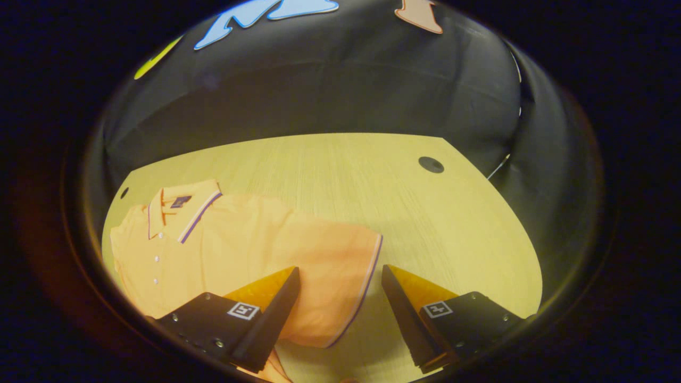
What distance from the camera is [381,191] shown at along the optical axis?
0.225m

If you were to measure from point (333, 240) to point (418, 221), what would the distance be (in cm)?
10.5

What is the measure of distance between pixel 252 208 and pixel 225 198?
5.5cm

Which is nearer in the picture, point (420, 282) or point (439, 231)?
point (420, 282)

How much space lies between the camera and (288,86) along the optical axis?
0.868 feet

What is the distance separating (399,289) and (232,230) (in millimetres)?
183

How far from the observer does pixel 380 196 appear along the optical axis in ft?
0.719

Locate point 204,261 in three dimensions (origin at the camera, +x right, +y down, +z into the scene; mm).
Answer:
(-152, 83, 128)

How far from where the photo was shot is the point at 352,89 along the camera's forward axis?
29.0cm

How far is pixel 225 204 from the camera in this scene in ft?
0.632

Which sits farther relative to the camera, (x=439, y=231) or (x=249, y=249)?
(x=439, y=231)

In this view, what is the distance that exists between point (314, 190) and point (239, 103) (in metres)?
0.287

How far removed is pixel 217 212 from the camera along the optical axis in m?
0.180

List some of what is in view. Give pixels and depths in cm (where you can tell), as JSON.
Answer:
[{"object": "striped collar", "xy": [181, 210]}, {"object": "orange polo shirt", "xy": [239, 240], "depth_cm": 15.8}, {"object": "wooden table", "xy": [372, 175], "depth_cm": 24.8}]

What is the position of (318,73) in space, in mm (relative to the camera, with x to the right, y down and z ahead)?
(-45, -279, 252)

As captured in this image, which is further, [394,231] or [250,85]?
[250,85]

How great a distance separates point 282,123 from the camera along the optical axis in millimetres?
328

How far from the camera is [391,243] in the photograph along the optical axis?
6.66 inches
